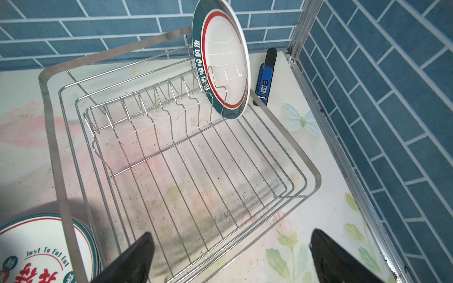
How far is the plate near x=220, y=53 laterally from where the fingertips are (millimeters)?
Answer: Left by 14 millimeters
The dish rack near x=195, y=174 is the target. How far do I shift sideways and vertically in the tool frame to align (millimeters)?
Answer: Left by 69 millimeters, down by 110 millimeters
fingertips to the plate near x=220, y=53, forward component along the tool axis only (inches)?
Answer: Roughly 11.5 inches
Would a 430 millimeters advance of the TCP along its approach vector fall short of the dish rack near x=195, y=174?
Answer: No
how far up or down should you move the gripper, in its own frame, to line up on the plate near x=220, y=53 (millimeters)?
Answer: Up by 102 millimeters
